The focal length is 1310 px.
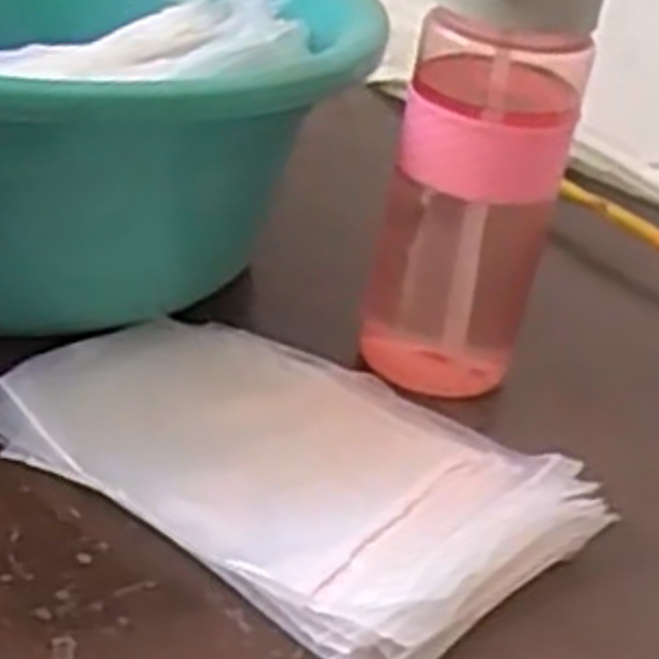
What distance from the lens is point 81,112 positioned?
1.629 ft

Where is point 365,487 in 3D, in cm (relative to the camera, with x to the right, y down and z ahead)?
(1.4, 6.2, 51.4)

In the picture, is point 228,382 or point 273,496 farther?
point 228,382

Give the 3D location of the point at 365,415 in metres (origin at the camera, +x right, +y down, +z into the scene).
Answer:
(0.015, 0.038, 0.573)

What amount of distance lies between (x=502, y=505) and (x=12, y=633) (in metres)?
0.198

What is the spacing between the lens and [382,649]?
17.70 inches

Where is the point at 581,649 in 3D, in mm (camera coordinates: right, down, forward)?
(95, 121, 496)

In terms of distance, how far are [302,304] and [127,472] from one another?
1.120 ft

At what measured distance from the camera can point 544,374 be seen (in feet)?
2.224

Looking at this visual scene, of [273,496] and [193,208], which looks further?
[193,208]

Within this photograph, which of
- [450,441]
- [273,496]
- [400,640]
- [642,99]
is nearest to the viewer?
[400,640]

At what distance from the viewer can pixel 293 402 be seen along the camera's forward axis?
1.897 ft

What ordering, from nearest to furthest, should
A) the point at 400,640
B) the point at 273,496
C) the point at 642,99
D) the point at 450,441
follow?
the point at 400,640 < the point at 273,496 < the point at 450,441 < the point at 642,99

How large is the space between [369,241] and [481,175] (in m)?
0.224

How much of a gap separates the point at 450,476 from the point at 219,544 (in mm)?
108

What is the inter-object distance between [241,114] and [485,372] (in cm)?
18.3

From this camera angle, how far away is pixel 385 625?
453mm

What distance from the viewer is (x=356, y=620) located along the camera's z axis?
455mm

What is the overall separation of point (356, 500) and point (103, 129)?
17.2 cm

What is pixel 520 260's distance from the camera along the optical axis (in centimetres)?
66.1

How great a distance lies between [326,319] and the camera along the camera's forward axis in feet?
2.742

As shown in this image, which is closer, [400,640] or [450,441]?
[400,640]

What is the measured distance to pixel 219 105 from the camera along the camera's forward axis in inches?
20.82
